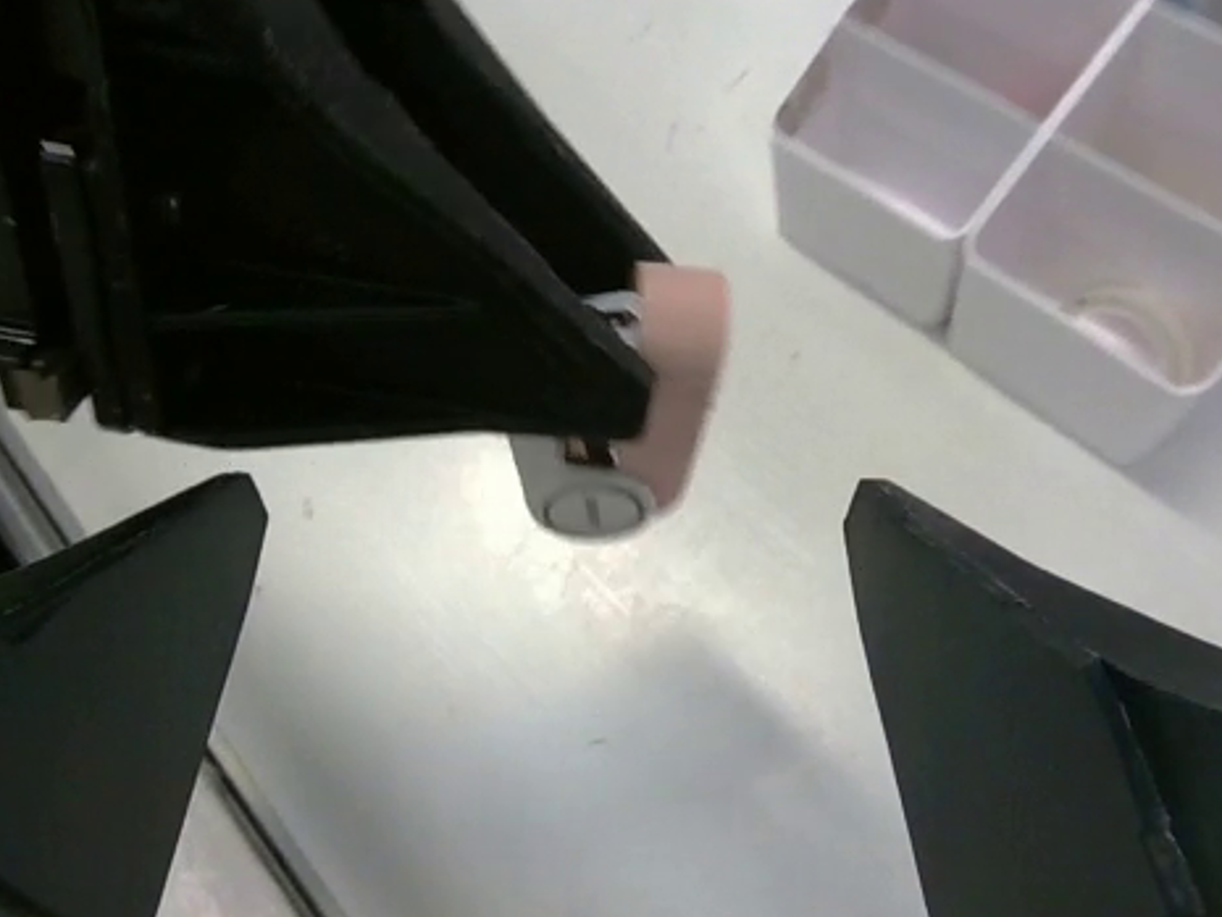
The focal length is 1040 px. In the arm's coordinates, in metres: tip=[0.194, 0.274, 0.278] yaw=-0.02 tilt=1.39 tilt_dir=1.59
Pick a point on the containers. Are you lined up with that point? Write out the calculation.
Containers: at (873, 206)
Going straight down, the gripper lands at: (720, 776)
Gap right in the picture ≈ 0.075 m
Gap up in the picture ≈ 0.196 m
Picture right, in the arm's axes = (cos(yaw), sin(yaw)) = (cos(-0.02), sin(-0.02)) = (1.000, -0.020)
Picture up, in the arm's axes = (-sin(yaw), cos(yaw)) = (0.020, 1.000)
Move = gap right × picture right + gap up × picture up = 0.075 × (1.000, -0.020) + 0.196 × (0.020, 1.000) = (0.079, 0.195) m
Target = tip + move = (0.194, 0.274) + (0.079, 0.195) = (0.273, 0.469) m
Length of the move = √(0.079² + 0.195²) = 0.210 m
Lined up (within 0.02 m)? 0.210 ≥ 0.02, so no
